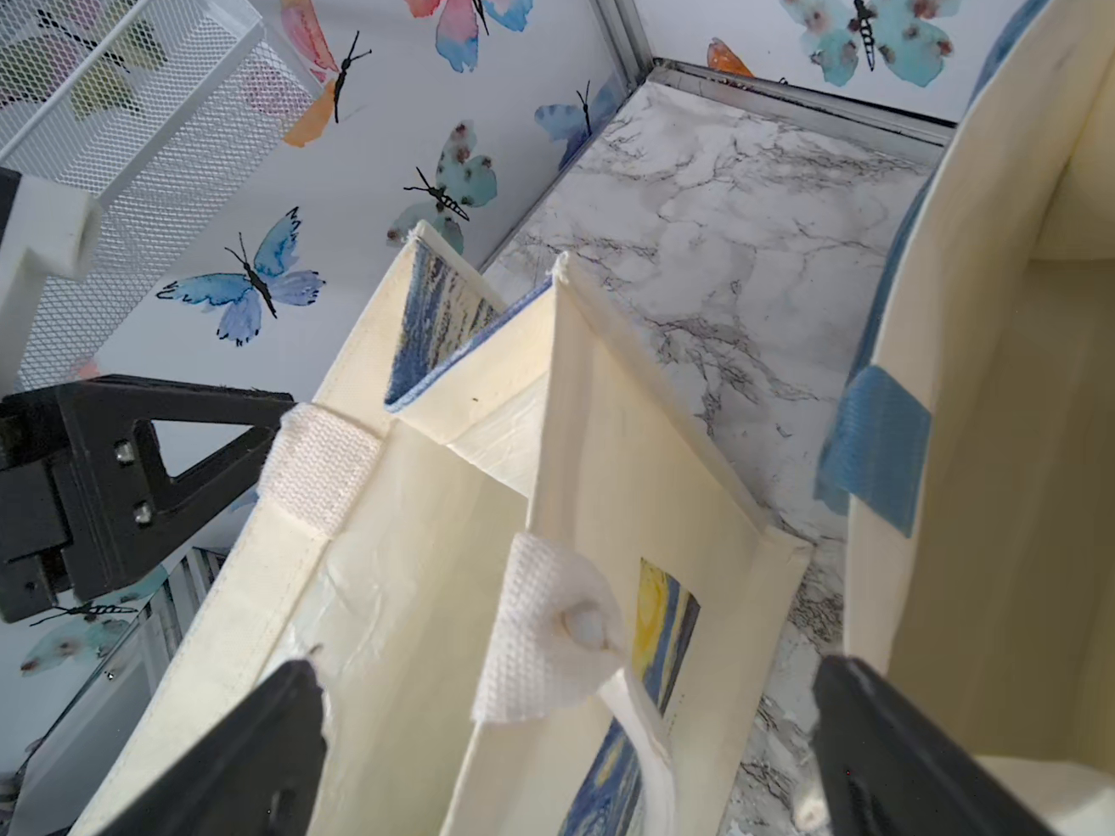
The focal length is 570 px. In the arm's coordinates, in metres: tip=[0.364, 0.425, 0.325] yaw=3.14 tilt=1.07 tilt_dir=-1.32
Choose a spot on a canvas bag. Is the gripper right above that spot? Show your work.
Canvas bag: at (496, 451)
Where the gripper would land: (778, 734)
Error right in the picture ~ -0.057 m
Error up in the picture ~ 0.080 m
Picture right, in the arm's axes = (cos(yaw), sin(yaw)) = (cos(3.14), sin(3.14)) = (-1.000, 0.002)
Picture up, in the arm's axes = (-sin(yaw), cos(yaw)) = (-0.002, -1.000)
Move = error right * picture right + error up * picture up = -0.057 * (-1.000, 0.002) + 0.080 * (-0.002, -1.000) = (0.057, -0.080) m
New position = tip + move = (0.364, 0.425) + (0.057, -0.080) = (0.421, 0.345) m
Distance to move = sqrt(0.057**2 + (-0.080)**2) = 0.098 m
Lined up (within 0.02 m)? 0.098 >= 0.02, so no
